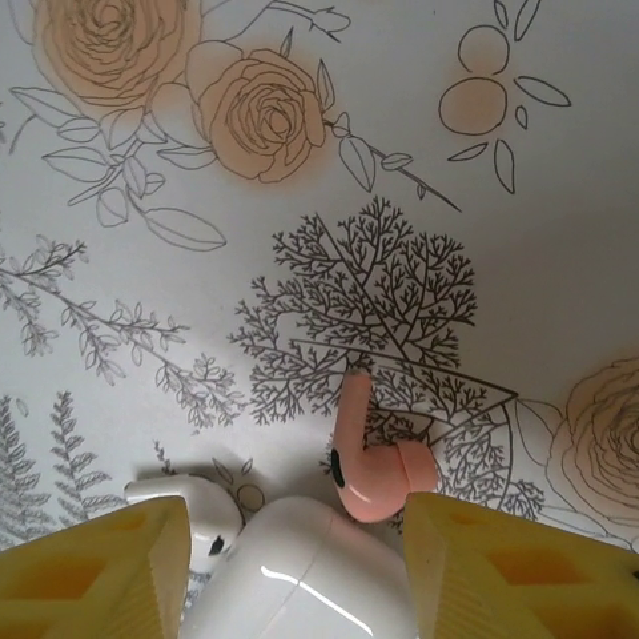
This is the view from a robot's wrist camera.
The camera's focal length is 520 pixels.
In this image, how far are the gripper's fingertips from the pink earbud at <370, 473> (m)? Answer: 0.024 m
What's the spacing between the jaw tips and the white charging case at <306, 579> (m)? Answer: 0.023 m
